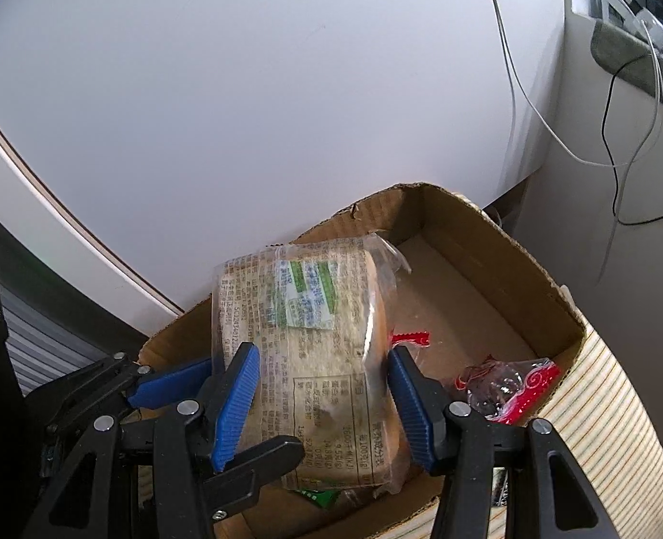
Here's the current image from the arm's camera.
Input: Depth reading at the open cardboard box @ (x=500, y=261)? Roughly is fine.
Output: about 17 cm
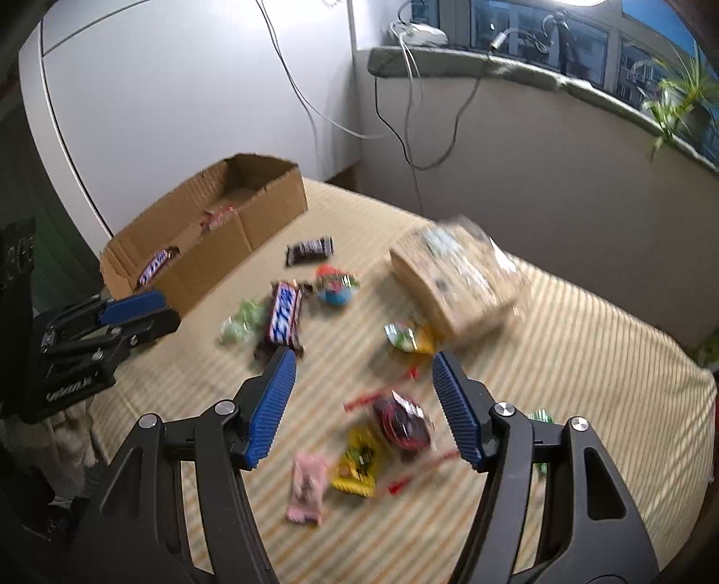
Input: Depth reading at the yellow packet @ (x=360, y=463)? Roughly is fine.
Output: about 15 cm
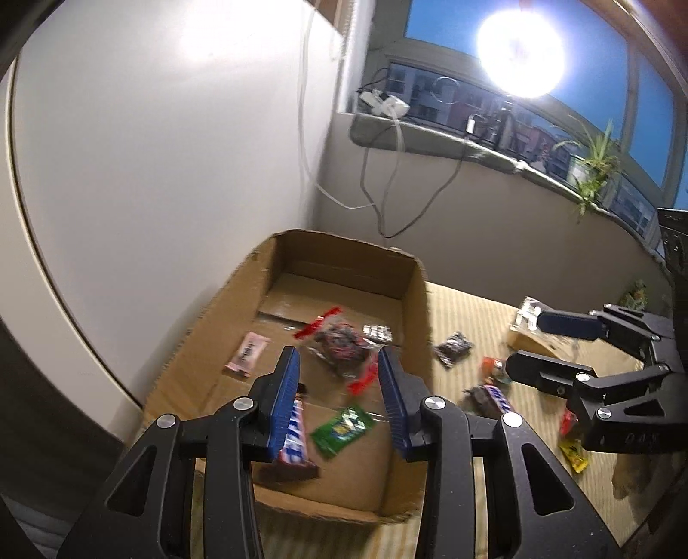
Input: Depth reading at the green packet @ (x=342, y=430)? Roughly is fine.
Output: about 18 cm
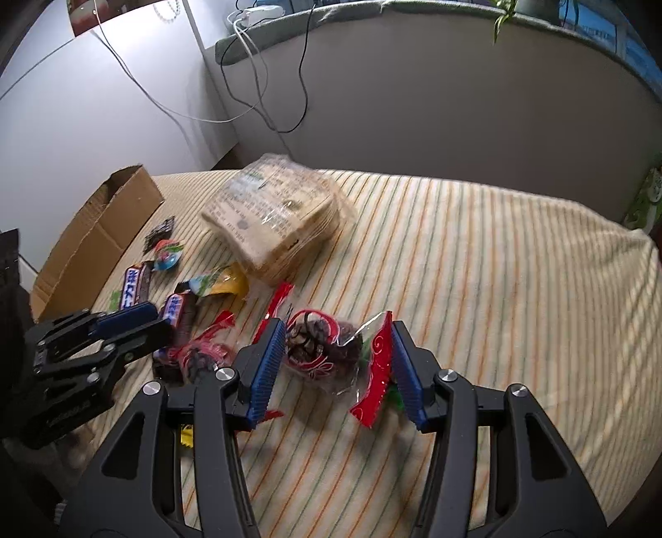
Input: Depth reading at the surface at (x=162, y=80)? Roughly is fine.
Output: about 37 cm
